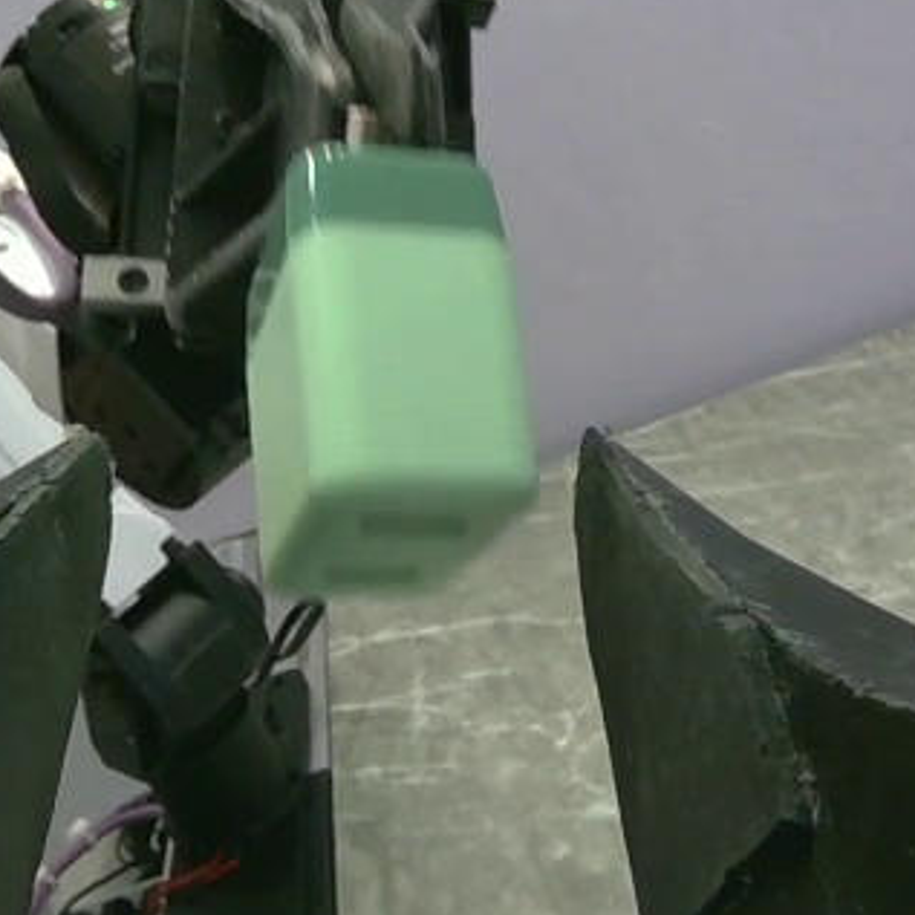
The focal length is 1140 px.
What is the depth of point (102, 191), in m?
0.311
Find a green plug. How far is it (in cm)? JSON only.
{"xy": [385, 330], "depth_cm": 12.6}
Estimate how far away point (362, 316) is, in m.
0.127
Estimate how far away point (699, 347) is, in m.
0.821
